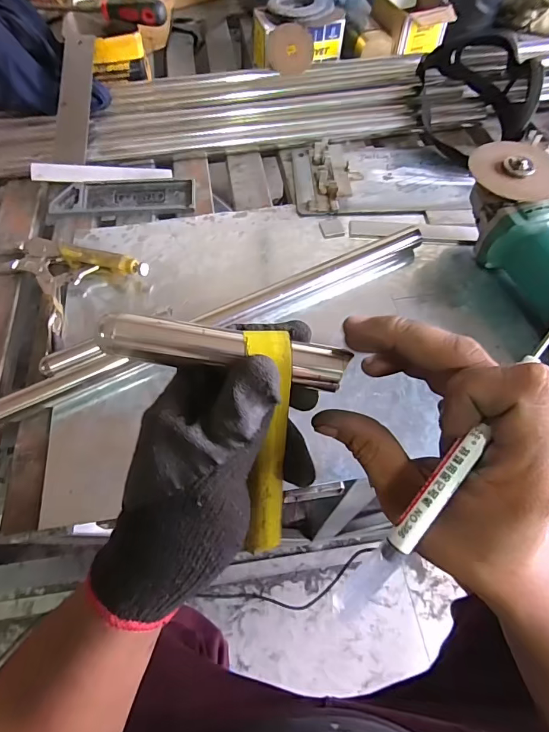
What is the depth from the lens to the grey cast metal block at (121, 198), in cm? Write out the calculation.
Opposite edges: (50, 202), (194, 195)
Actual size parallel to the image plane ≈ 18.3 cm
Size in pixels = √((194 − 50)² + (202 − 195)²) = 144 px
Focal length ≈ 410 px
Depth = focal length × actual size / size in pixels = 410 × 18.3 / 144 = 52.1 cm
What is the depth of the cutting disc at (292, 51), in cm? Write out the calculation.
Opposite edges: (290, 22), (289, 74)
Actual size parallel to the image plane ≈ 8.2 cm
Size in pixels = √((290 − 289)² + (74 − 22)²) = 52 px
Depth = focal length × actual size / size in pixels = 410 × 8.2 / 52 = 64.7 cm
